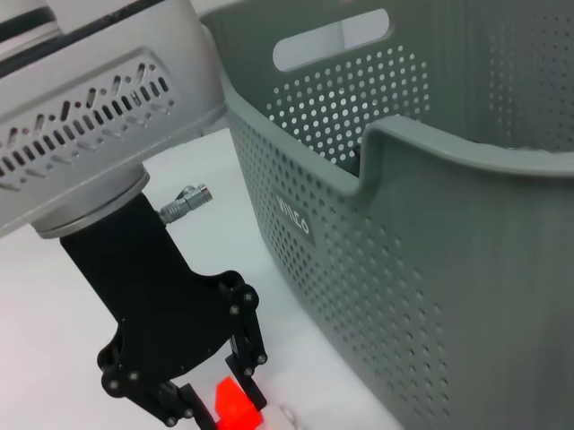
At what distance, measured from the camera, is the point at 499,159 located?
13.8 cm

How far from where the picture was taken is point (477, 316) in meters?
0.19

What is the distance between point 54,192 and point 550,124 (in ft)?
1.27

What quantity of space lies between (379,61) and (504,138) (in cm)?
13.1

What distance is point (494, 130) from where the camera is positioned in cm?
49.7

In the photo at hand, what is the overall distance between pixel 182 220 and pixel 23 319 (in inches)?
6.51

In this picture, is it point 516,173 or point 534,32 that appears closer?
point 516,173

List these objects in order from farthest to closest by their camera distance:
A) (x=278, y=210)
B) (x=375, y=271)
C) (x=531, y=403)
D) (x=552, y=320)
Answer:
(x=278, y=210) → (x=375, y=271) → (x=531, y=403) → (x=552, y=320)

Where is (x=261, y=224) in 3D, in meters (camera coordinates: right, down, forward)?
(-0.025, 0.006, 0.439)

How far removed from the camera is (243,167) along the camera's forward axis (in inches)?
16.62

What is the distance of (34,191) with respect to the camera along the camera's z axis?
189mm

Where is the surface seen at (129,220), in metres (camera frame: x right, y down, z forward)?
(-0.067, 0.001, 0.225)

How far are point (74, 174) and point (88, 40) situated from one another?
0.05m

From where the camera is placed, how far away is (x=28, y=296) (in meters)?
0.49

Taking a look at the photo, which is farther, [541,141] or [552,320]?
[541,141]

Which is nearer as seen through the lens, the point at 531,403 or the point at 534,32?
the point at 531,403

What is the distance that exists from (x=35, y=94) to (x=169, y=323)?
12.0 centimetres

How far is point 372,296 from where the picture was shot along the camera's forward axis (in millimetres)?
254

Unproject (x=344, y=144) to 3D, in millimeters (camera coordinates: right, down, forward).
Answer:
(49, -68, 506)

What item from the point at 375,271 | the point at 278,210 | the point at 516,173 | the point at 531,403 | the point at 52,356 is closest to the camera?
the point at 516,173

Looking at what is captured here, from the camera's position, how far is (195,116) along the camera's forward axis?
0.683 feet

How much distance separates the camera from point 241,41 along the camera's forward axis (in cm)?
42.5

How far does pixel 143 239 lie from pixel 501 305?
0.470ft
